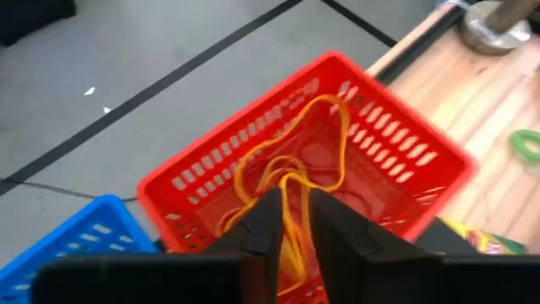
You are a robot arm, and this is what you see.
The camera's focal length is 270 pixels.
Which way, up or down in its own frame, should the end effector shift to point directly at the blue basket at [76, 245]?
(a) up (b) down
(b)
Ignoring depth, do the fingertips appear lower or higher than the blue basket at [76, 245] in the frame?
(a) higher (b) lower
(a)
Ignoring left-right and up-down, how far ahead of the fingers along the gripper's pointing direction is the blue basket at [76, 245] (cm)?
2.0 centimeters
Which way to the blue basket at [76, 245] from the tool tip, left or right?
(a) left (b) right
(a)
